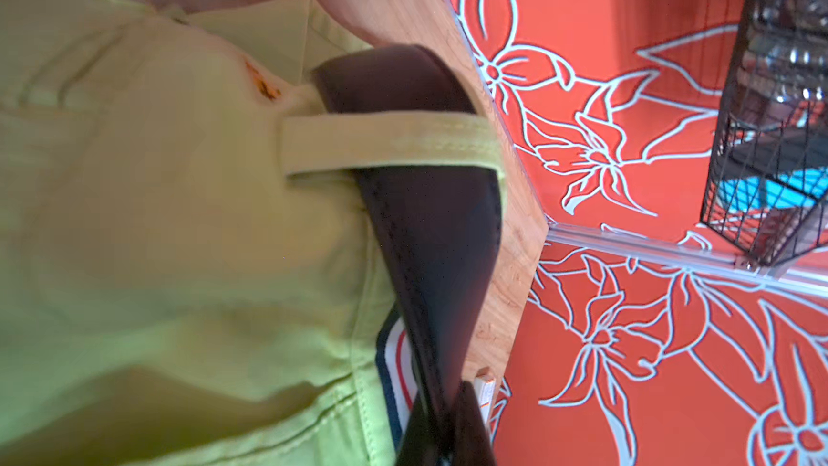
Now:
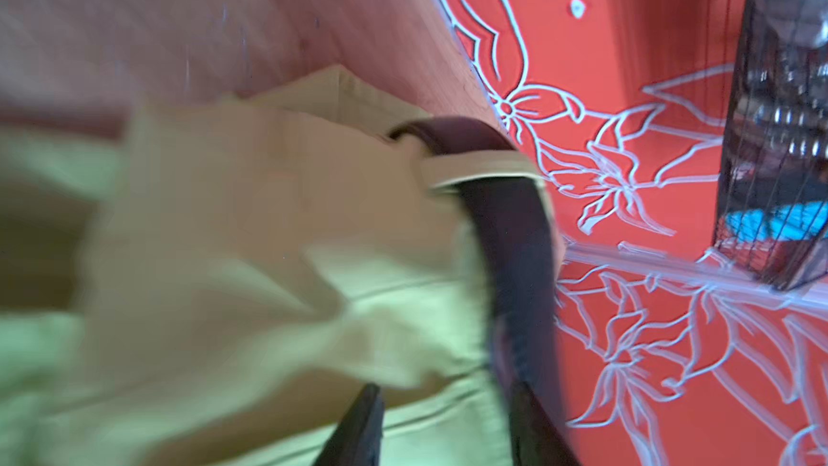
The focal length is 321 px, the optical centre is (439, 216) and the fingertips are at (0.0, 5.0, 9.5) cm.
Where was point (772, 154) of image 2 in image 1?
[777, 113]
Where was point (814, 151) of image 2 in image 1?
out of view
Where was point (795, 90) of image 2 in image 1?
[818, 22]
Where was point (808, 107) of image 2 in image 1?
out of view
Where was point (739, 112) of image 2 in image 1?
[750, 54]
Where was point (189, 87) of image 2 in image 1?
out of view
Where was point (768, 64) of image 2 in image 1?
out of view
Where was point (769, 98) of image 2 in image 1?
[788, 32]
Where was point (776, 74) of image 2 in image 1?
[797, 4]
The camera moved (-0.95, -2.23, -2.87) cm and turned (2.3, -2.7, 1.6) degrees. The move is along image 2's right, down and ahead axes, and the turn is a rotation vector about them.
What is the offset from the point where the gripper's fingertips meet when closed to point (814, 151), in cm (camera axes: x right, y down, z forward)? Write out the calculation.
In image 1: out of view, so can't triangulate
Estimated depth ≈ 19.0 cm
Right of the camera ≈ 22.3 cm
Down from the camera ≈ -3.6 cm
From the fingertips = (right, down, depth) - fingertips = (22.3, -3.6, 19.0) - (0.0, 5.0, 9.5) = (22.3, -8.6, 9.5) cm
If I closed now, would that point be between the fingertips? no
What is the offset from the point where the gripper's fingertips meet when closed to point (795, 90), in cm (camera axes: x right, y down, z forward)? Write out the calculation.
In image 1: (818, 22)
Lens distortion: small
With the camera's turn undone = (818, 22) rotated by (-2.3, 2.7, -1.6) degrees = (840, 18)
Disparity in y = 18 - 90 = -72 px
Pixels from centre = 18 - 216 = -198 px
Depth = (focal length * move down - pixels from centre * move ahead) / disparity = (321 * (-2.23) - (-198) * (-2.87)) / (-72) = (-715.83 - 568.26) / (-72) = -1284.09 / (-72) = 17.8 cm
Right of the camera ≈ 19.8 cm
Down from the camera ≈ -6.5 cm
From the fingertips = (right, down, depth) - fingertips = (19.8, -6.5, 17.8) - (0.0, 5.0, 9.5) = (19.8, -11.5, 8.3) cm
If I closed now, would that point be between the fingertips? no
